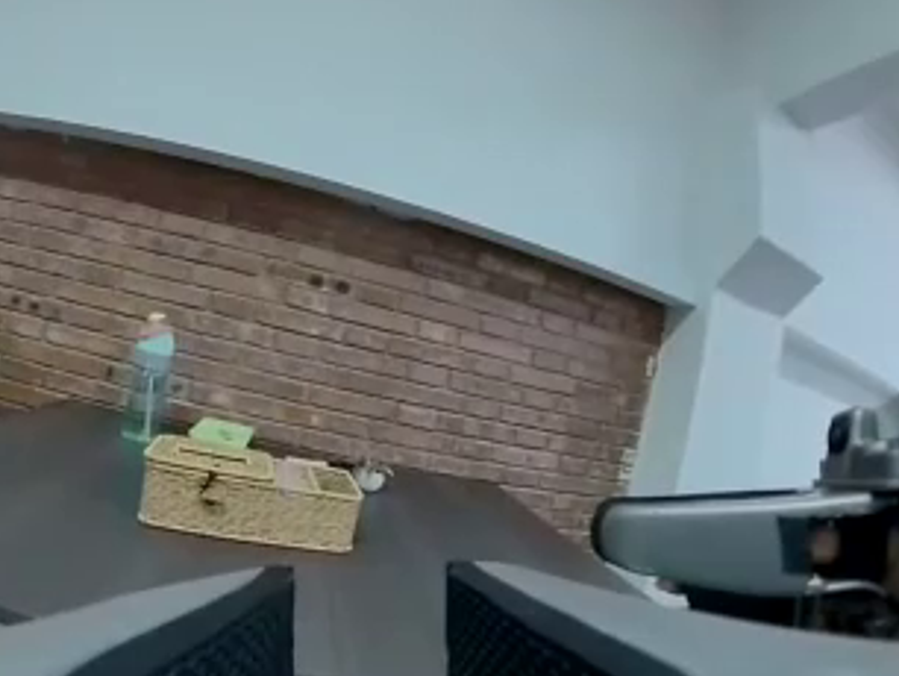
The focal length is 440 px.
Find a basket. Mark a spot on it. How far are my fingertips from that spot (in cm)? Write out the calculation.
Where the fingertips would meet: pixel (421, 555), depth: about 11.0 cm
Basket: pixel (201, 489), depth: about 56.0 cm
Forward = object depth - fingertip depth = 56.0 - 11.0 = 45.0 cm
Right of the fingertips: about -26.5 cm
Down from the fingertips: about 13.4 cm
Straight-line distance = sqrt(forward^2 + right^2 + down^2) = sqrt(45.0^2 + (-26.5)^2 + 13.4^2) = 53.9 cm
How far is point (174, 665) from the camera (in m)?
0.064
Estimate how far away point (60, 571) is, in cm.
38.0
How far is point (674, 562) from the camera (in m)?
0.135
